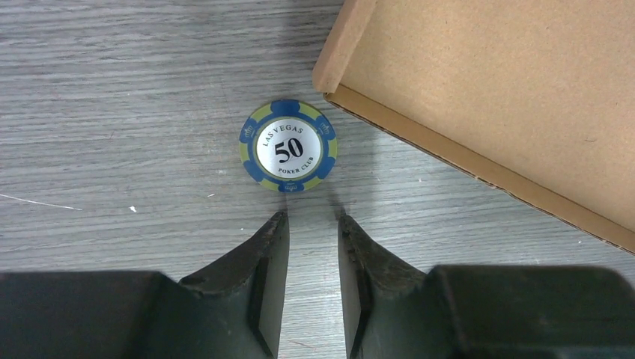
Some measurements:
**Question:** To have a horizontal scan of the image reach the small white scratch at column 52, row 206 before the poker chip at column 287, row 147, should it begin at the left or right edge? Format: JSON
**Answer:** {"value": "left"}

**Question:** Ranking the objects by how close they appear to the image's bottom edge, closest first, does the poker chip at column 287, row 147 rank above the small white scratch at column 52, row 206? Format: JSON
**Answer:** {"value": "no"}

